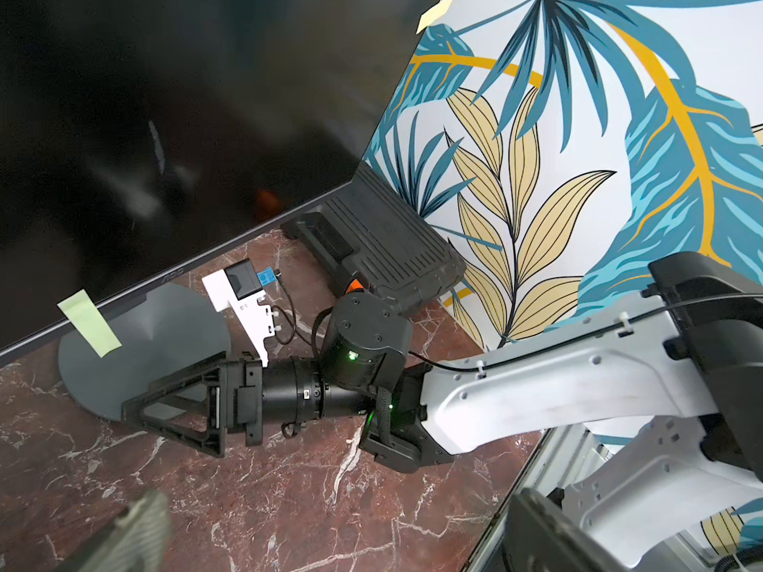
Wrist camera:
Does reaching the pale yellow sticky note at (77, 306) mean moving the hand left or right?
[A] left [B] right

A

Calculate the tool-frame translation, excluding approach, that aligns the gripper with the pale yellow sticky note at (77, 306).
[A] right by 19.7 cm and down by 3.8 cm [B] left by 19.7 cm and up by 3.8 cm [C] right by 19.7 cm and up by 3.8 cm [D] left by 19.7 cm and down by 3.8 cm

D

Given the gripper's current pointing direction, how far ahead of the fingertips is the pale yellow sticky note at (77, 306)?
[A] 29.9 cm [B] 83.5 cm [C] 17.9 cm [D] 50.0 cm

C

